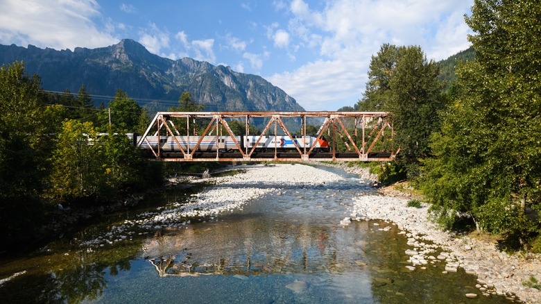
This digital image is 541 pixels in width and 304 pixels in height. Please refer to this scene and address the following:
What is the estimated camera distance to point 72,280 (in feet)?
46.9

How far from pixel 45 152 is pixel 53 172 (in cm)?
171

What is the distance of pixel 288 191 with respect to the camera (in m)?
40.7

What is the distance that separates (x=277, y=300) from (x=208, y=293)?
304 cm

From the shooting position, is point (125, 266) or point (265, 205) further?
point (265, 205)

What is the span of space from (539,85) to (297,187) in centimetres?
3389

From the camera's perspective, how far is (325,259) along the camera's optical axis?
53.5ft

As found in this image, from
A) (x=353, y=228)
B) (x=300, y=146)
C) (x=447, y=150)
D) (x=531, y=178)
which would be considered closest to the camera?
(x=531, y=178)

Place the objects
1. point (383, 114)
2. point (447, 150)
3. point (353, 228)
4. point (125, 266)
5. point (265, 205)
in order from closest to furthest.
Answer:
1. point (125, 266)
2. point (447, 150)
3. point (353, 228)
4. point (265, 205)
5. point (383, 114)

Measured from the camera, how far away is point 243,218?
2578cm

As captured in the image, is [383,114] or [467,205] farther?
[383,114]

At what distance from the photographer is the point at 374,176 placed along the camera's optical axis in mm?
51156

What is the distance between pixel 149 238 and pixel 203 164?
168 ft

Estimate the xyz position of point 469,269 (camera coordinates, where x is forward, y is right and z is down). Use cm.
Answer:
(1405, 943, 556)

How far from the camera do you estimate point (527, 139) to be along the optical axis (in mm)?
11984

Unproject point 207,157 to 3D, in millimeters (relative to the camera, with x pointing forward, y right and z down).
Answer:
(41500, -8767, 727)

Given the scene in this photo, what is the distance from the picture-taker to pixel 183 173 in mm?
59594

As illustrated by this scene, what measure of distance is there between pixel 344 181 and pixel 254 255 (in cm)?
3459

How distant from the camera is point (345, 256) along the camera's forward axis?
16.7 metres

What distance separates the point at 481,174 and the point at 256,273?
11966mm

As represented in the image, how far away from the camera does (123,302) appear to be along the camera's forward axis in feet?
39.8

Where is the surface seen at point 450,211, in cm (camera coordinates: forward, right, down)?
(1862, 1128, 372)

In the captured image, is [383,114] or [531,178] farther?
[383,114]
